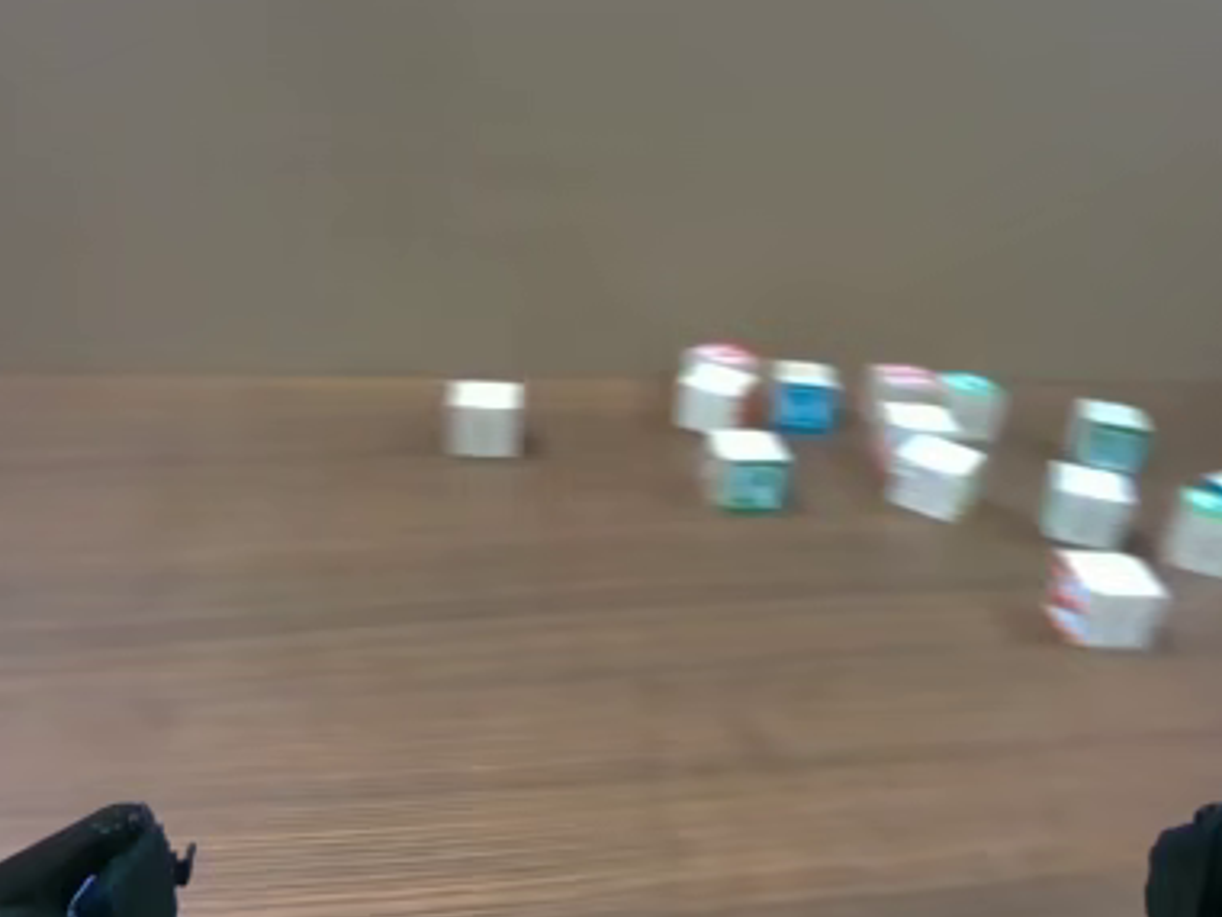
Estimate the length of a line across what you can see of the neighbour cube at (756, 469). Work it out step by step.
Physical size ≈ 4.1 cm
Edge pixels: (705, 469), (789, 469)
Size in pixels = 789 − 705 = 84 px
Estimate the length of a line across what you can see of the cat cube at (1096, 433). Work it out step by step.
Physical size ≈ 4.4 cm
Edge pixels: (1068, 428), (1150, 444)
Size in pixels = √((1150 − 1068)² + (444 − 428)²) = 84 px
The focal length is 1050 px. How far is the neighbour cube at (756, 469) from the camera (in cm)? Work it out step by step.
Depth = focal length × physical size ÷ size in pixels = 1050 × 4.1 ÷ 84 = 51.2 cm
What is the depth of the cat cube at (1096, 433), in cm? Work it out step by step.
Depth = focal length × physical size ÷ size in pixels = 1050 × 4.4 ÷ 84 = 55.0 cm
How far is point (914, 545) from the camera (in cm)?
49.6
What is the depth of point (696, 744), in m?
0.37
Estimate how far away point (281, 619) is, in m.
0.41
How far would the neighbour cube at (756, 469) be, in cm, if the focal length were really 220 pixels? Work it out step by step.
Depth = focal length × physical size ÷ size in pixels = 220 × 4.1 ÷ 84 = 10.7 cm
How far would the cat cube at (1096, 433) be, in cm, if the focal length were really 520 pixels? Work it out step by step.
Depth = focal length × physical size ÷ size in pixels = 520 × 4.4 ÷ 84 = 27.2 cm
